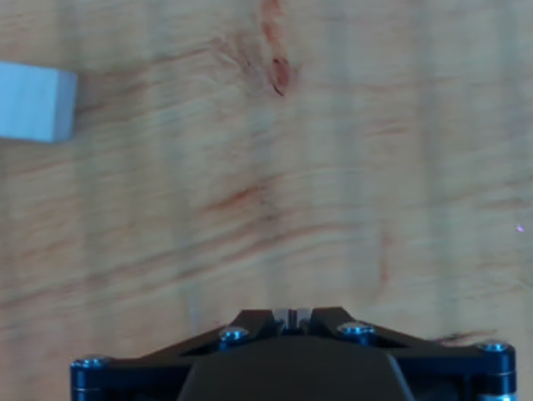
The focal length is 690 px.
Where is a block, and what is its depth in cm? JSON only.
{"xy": [26, 112], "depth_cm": 28.4}
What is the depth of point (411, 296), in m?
0.326
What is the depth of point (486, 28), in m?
0.323
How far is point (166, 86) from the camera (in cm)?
31.7
